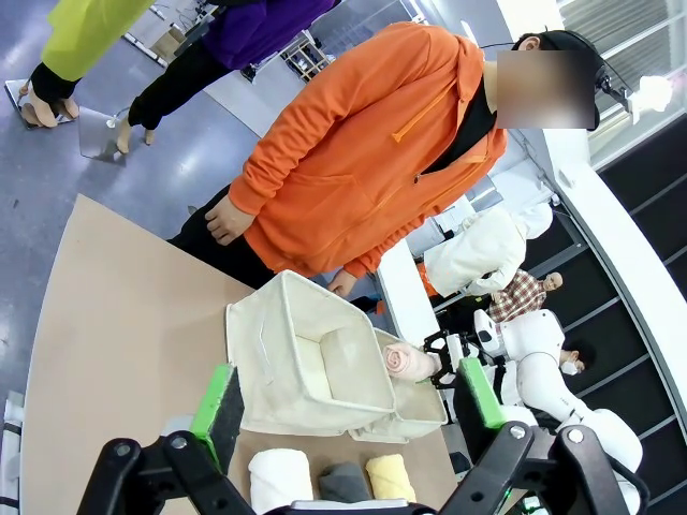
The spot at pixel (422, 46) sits 59 cm from the camera.
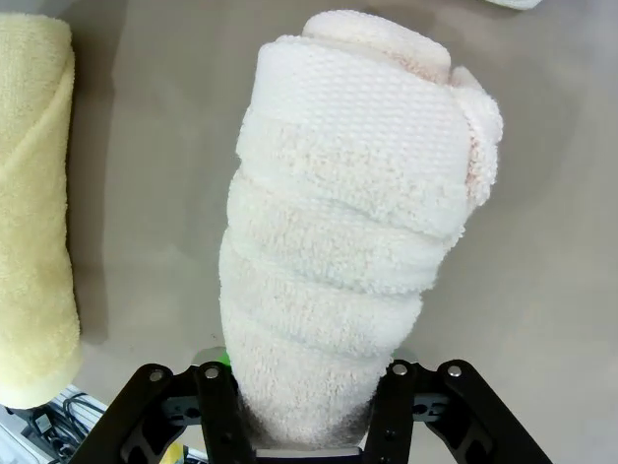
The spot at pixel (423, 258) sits 8 cm from the camera.
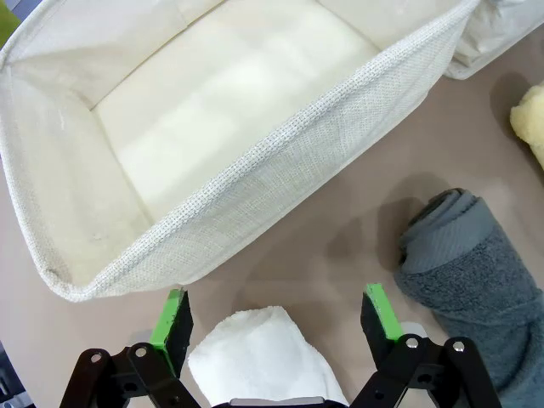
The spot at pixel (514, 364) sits 14 cm from the camera.
